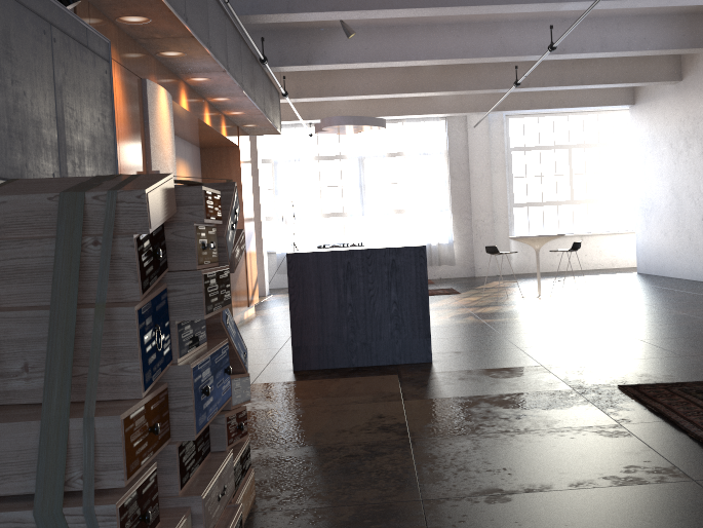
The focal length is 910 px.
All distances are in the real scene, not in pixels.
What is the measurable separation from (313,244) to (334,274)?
13.6 meters

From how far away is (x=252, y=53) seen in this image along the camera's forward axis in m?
11.0

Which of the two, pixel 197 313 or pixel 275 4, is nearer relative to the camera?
pixel 197 313

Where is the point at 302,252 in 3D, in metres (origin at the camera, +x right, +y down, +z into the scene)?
(-0.40, -0.10, 7.51)

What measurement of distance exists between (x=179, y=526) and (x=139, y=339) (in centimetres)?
54

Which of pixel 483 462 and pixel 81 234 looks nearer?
pixel 81 234

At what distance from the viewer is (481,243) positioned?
20980 millimetres

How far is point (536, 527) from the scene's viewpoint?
3.16 metres

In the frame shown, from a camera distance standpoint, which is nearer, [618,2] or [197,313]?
[197,313]

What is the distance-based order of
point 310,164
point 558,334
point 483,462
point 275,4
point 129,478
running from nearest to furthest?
1. point 129,478
2. point 483,462
3. point 558,334
4. point 275,4
5. point 310,164

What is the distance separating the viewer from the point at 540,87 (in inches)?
608

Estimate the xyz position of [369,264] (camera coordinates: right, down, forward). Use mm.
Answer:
(154, 4, 7443)

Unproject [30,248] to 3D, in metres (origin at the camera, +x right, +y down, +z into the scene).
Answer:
(-0.84, -0.04, 2.46)

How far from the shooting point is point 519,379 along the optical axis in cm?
629

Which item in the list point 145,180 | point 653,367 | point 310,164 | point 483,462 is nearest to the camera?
point 145,180

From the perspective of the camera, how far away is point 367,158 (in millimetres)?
21122

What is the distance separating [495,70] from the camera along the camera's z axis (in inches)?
607

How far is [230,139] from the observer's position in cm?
1218

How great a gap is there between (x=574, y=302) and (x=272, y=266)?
10144mm

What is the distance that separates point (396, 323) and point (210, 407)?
4.48 meters

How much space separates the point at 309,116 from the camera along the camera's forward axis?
18.4 m

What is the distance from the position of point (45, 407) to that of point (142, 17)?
16.2 ft

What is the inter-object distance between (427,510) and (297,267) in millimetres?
4158
